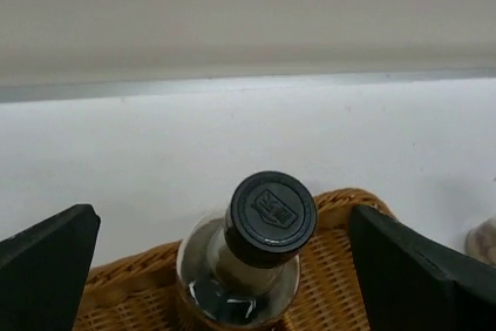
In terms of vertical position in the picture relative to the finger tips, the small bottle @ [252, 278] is further down.
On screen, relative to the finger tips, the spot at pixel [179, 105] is higher.
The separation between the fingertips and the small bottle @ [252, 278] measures 5.9 centimeters.
